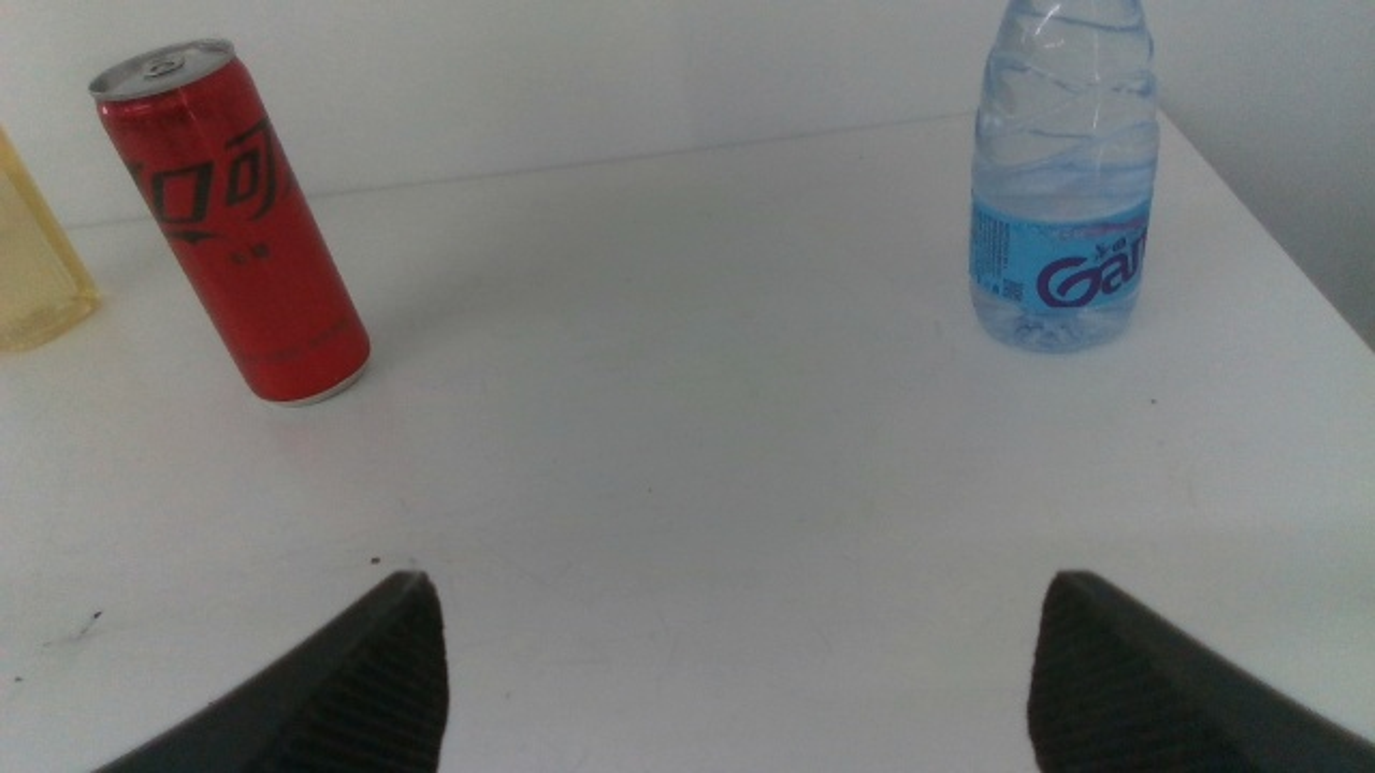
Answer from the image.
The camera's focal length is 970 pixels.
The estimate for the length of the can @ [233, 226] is 15 centimeters.
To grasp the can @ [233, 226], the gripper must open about 5 centimeters.
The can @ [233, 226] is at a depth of 38 centimeters.
